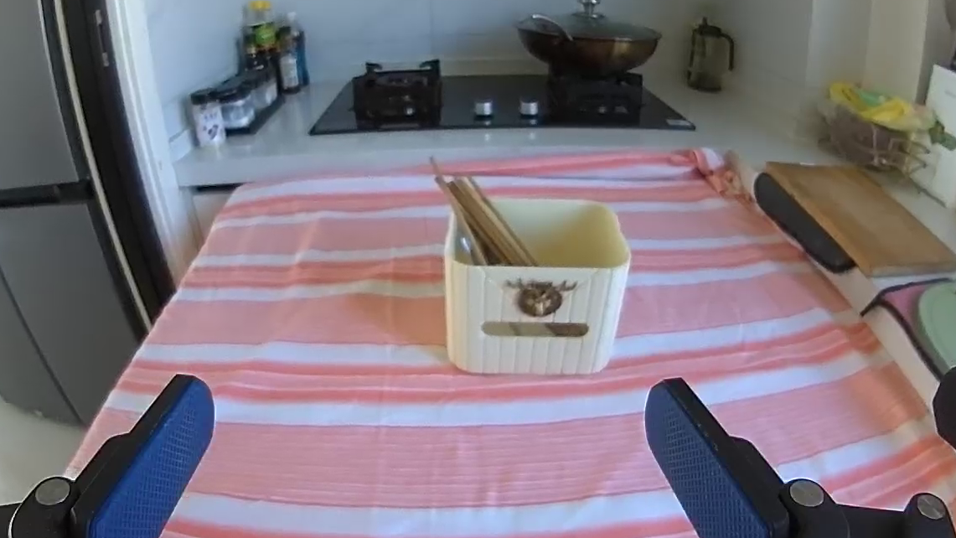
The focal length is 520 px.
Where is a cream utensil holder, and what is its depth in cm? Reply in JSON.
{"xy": [549, 316], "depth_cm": 43.4}
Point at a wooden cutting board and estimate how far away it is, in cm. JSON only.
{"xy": [865, 203], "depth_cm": 56.9}
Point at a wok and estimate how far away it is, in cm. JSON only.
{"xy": [581, 43], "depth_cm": 91.5}
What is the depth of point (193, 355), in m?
0.511
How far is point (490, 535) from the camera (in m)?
0.329
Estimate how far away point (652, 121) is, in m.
0.938
